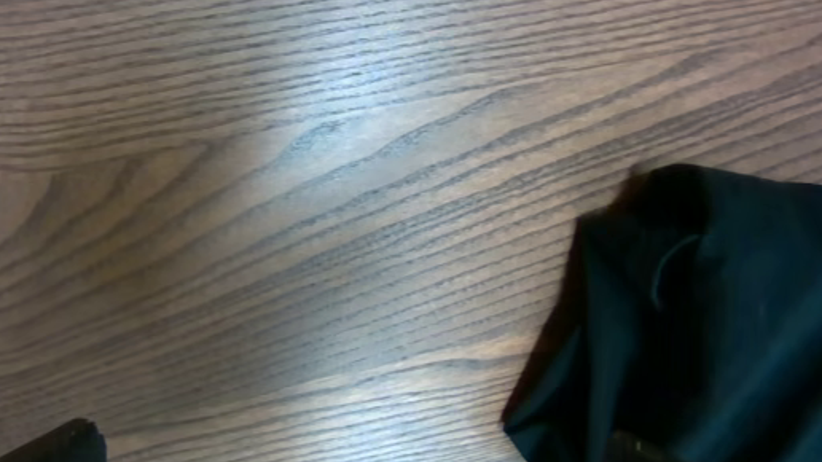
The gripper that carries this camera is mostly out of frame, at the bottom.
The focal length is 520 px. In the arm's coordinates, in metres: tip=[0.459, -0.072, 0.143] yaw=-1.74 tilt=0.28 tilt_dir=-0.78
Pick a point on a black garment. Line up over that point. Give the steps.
Black garment: pixel (708, 360)
Where the gripper would land: (299, 269)
Offset right in the picture ≈ 0.169 m
Offset up in the picture ≈ -0.032 m
Picture right, in the arm's axes = (cos(yaw), sin(yaw)) = (cos(-1.74), sin(-1.74)) = (-0.168, -0.986)
Picture up, in the arm's axes = (-sin(yaw), cos(yaw)) = (0.986, -0.168)
Move = offset right × picture right + offset up × picture up = 0.169 × (-0.168, -0.986) + (-0.032) × (0.986, -0.168) = (-0.060, -0.161) m
New position = tip + move = (0.459, -0.072) + (-0.060, -0.161) = (0.399, -0.233) m
Length of the move = √((-0.060)² + (-0.161)²) = 0.172 m
Lined up before moving (within 0.02 m)? 0.172 ≥ 0.02, so no
